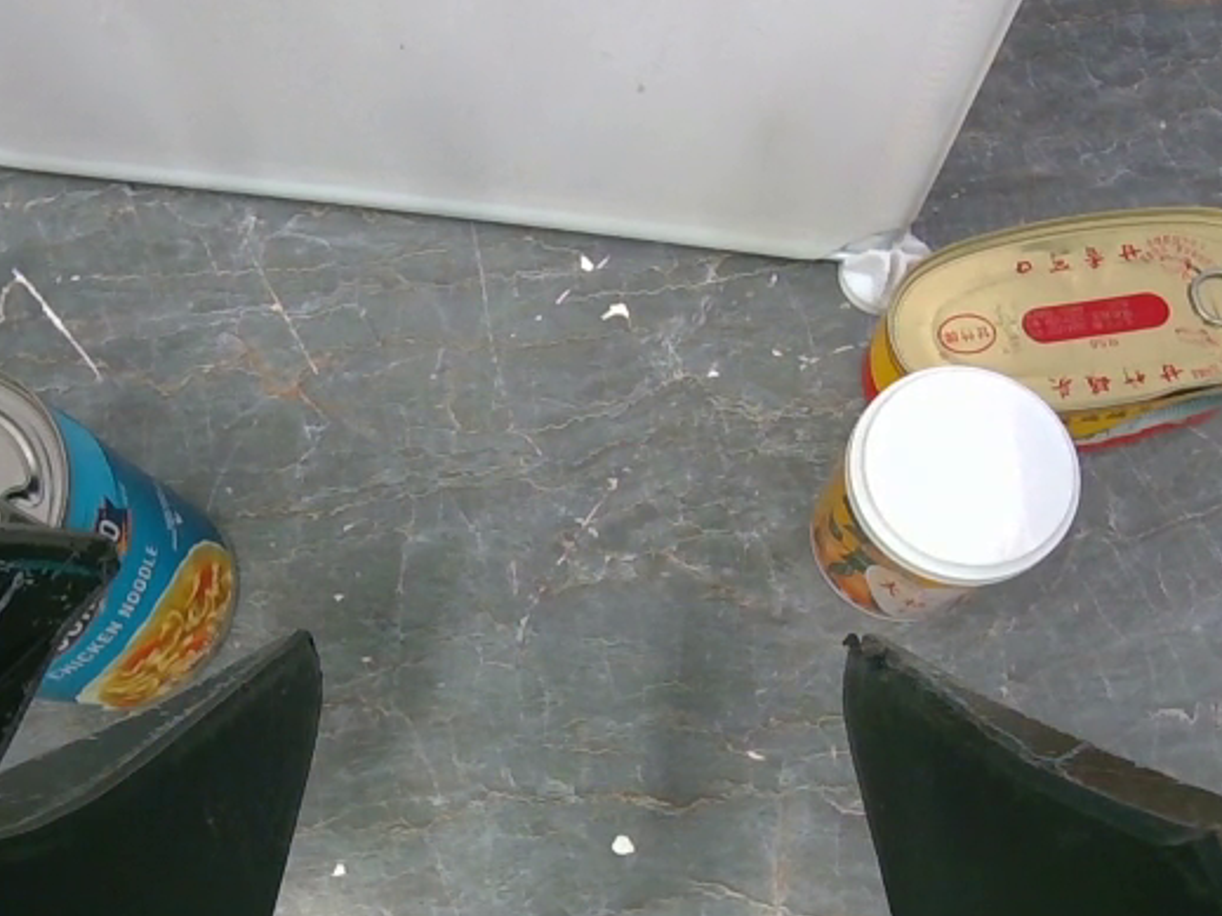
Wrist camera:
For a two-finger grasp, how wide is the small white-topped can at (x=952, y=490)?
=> roughly 85 millimetres
